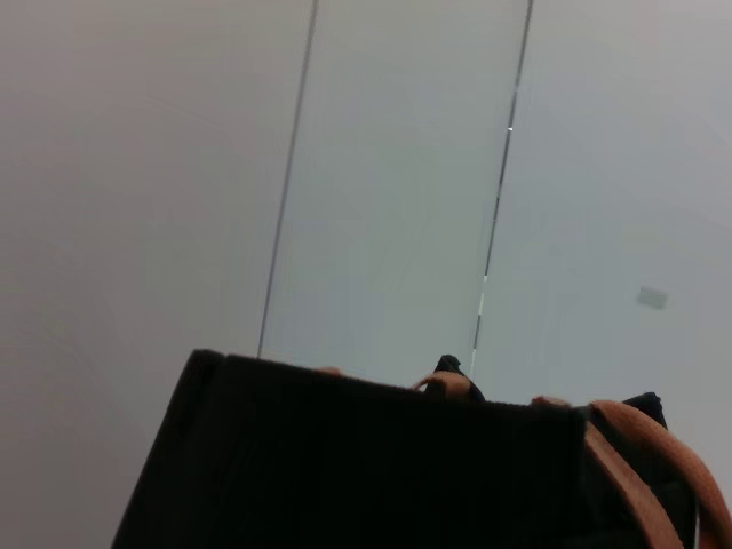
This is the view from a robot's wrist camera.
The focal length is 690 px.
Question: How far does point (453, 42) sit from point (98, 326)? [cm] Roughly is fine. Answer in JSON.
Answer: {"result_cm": 51}

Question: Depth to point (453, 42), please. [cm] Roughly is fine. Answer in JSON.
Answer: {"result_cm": 78}

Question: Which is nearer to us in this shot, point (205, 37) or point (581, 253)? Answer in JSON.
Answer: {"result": "point (205, 37)"}

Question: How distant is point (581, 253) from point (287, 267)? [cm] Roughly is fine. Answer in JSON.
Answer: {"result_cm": 41}

